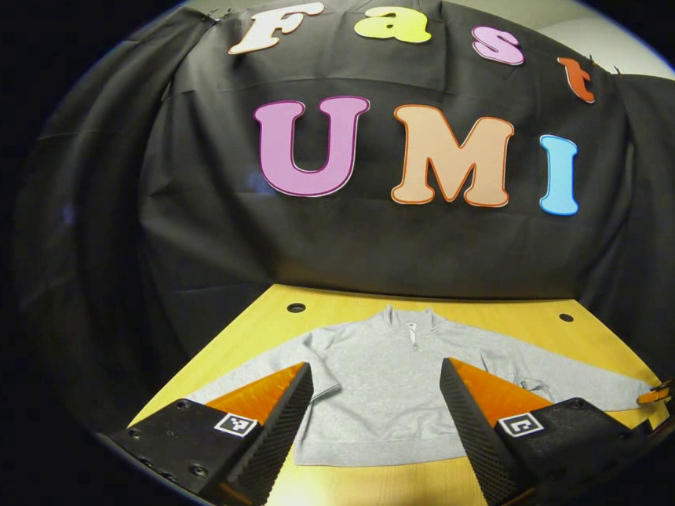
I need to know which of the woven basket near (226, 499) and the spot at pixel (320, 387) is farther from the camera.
Not in view
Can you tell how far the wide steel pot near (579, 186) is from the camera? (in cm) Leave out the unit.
Not found
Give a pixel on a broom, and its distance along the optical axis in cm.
Not in frame
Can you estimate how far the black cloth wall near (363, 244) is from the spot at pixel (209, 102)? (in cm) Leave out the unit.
69.0
